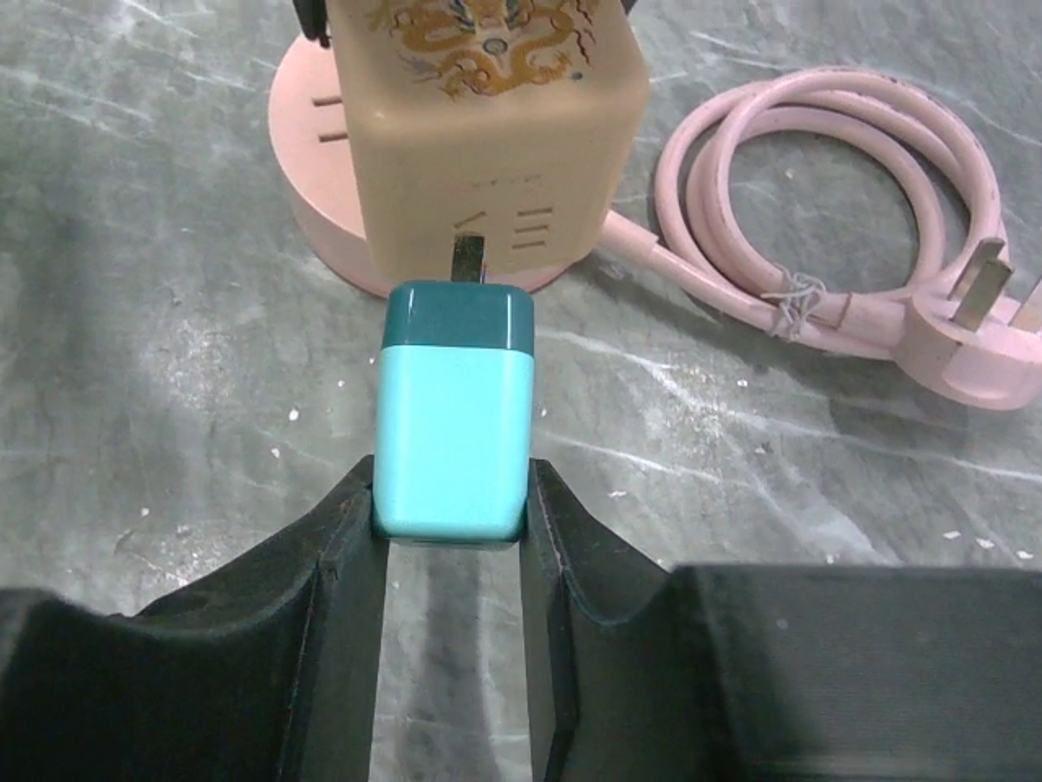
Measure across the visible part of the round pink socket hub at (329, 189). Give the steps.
Actual size: about 7.1 cm
Edge pixels: (287, 51), (359, 287)
Size in the image = sqrt((359 - 287)^2 + (287 - 51)^2) = 247 px
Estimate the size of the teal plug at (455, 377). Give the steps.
Actual size: about 4.5 cm
Edge pixels: (447, 542), (461, 282)
Size in the image = sqrt((461 - 447)^2 + (542 - 282)^2) = 260 px
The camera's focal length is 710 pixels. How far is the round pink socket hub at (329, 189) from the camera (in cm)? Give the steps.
Depth = focal length * actual size / size in the image = 710 * 7.1 / 247 = 20.4 cm
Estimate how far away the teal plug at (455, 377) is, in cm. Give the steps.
Depth = focal length * actual size / size in the image = 710 * 4.5 / 260 = 12.3 cm
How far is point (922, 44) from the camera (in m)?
0.255
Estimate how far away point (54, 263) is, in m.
0.207
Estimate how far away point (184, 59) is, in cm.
23.8
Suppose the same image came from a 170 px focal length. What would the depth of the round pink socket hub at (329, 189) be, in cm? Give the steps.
Depth = focal length * actual size / size in the image = 170 * 7.1 / 247 = 4.9 cm
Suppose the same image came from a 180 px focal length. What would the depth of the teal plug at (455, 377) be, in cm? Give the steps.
Depth = focal length * actual size / size in the image = 180 * 4.5 / 260 = 3.1 cm
